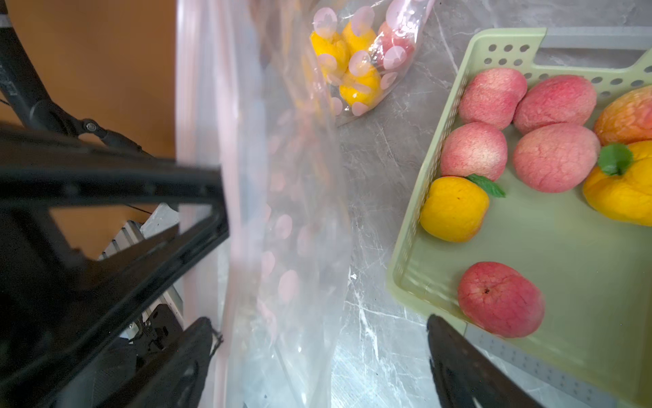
From the camera's perspective, if the gripper moves sideways to knock the peach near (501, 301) aside, is the gripper side farthest from the peach its right or left?
Options: left | right
left
Which way should the peach slide to reach the nearer side edge of the photo, right or left?
Options: left | right
right
